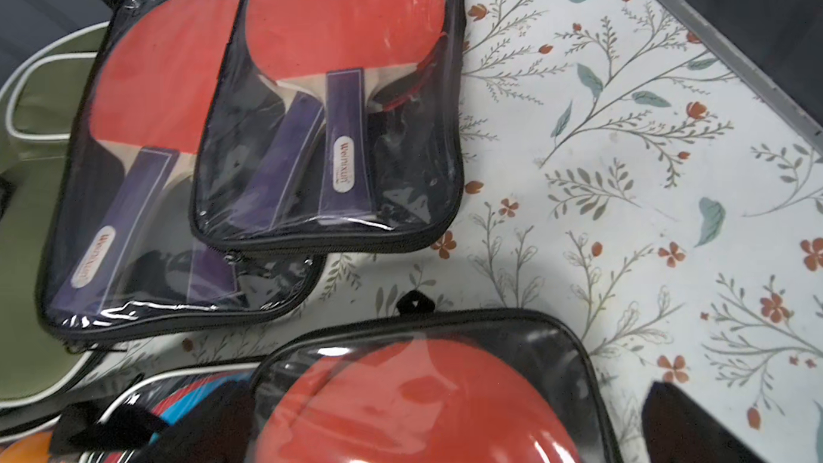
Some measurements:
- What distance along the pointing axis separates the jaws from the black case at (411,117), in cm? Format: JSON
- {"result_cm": 19}
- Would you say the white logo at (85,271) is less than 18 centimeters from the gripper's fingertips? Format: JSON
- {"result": false}
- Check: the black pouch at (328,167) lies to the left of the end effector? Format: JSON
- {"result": true}
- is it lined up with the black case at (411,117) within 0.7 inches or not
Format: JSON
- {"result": false}
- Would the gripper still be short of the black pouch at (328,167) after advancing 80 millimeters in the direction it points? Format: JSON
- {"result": true}
